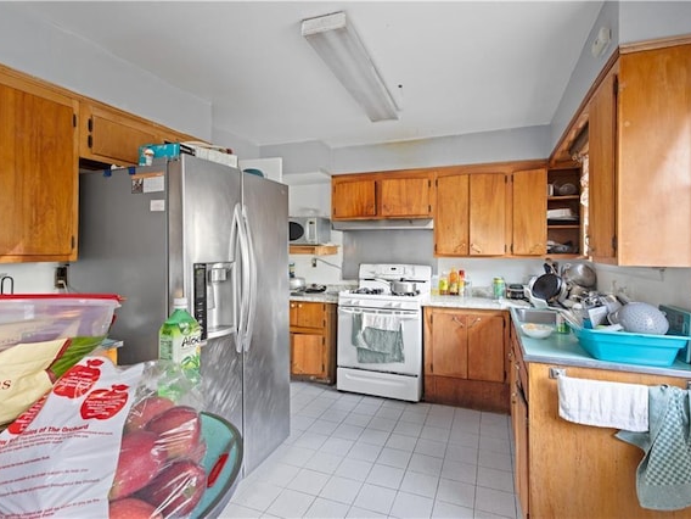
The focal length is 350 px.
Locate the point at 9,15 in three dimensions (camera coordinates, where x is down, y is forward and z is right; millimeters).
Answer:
(-1147, 1707, -1580)

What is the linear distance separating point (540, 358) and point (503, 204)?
205 cm

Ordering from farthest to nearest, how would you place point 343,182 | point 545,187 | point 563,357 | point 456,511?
point 343,182 → point 545,187 → point 456,511 → point 563,357

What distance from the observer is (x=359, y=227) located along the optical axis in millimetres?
3788

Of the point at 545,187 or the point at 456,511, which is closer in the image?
the point at 456,511

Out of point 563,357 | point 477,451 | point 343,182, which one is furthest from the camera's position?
point 343,182

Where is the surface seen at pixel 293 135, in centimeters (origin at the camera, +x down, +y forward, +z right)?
(-125, 358, -52)

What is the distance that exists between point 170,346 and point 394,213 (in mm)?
2547

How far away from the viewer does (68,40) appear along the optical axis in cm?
192

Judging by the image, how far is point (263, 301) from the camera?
7.20ft

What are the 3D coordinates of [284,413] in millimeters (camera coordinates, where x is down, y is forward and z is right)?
(1048, 2417, -416)

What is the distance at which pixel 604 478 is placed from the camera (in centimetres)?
142

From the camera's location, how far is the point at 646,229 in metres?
1.39

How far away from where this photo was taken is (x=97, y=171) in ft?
6.66

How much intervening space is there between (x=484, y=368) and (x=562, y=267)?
1.24m

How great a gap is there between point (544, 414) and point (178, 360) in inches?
62.9

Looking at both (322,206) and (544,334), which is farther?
(322,206)

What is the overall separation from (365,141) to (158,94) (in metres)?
1.92

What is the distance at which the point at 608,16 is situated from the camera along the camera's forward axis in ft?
4.97

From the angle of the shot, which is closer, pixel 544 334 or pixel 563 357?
pixel 563 357

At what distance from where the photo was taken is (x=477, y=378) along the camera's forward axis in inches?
118

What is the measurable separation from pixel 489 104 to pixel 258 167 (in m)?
1.89

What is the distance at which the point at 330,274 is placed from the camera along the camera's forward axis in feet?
13.6
